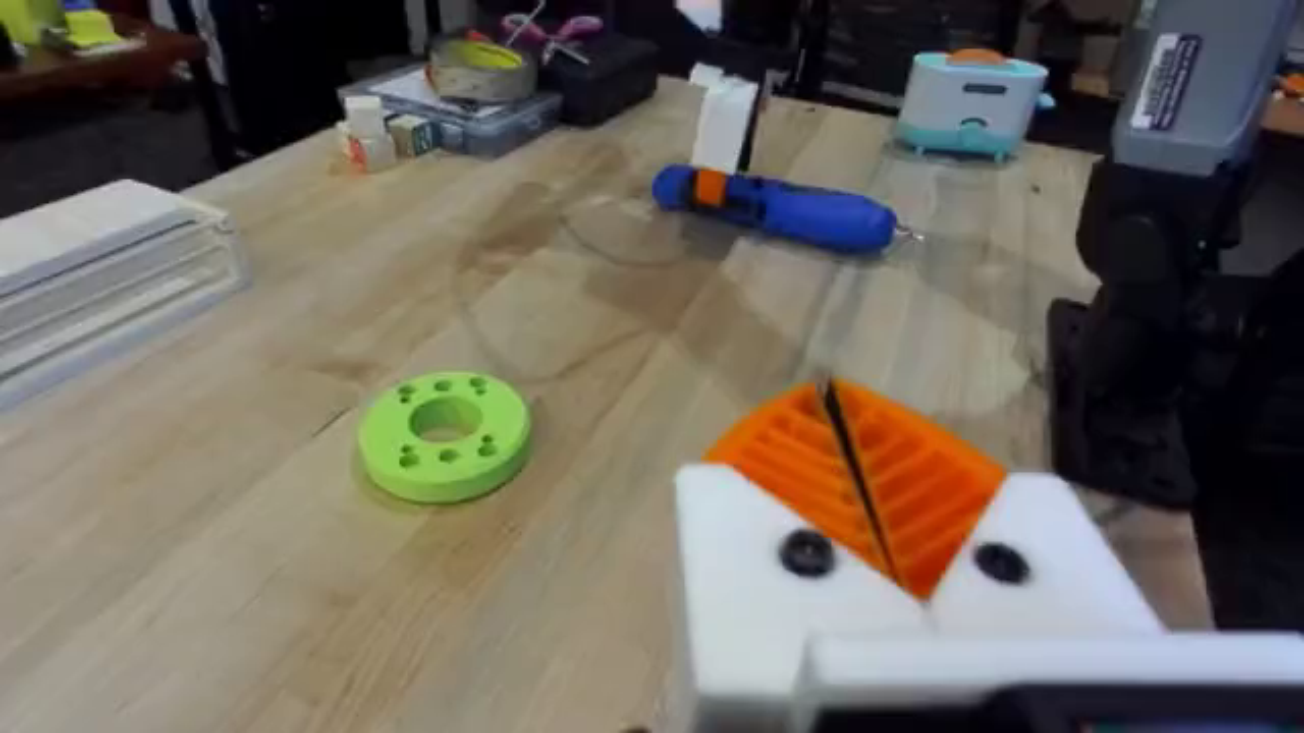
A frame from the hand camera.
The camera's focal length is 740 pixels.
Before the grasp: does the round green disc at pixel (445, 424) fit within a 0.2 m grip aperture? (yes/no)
Yes
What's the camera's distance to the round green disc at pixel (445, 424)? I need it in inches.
About 16.1 in
